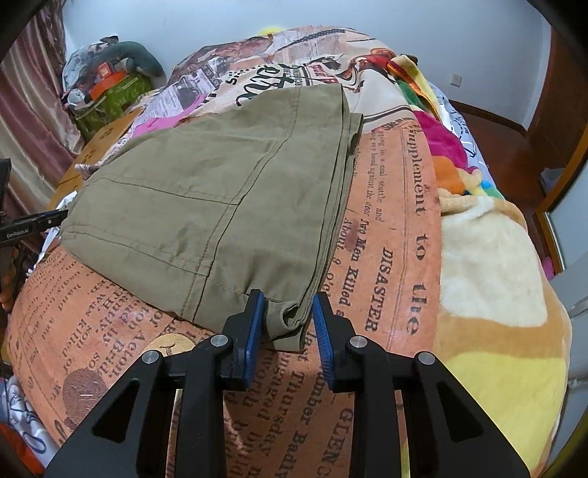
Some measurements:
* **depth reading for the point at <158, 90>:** 31.5 inches
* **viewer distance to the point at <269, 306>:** 4.6 inches
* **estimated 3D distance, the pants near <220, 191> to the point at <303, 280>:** 3.8 inches
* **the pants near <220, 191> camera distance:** 6.8 inches
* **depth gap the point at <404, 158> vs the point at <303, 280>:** 3.3 inches
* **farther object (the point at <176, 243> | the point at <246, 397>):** the point at <176, 243>
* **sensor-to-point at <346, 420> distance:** 3.5 inches
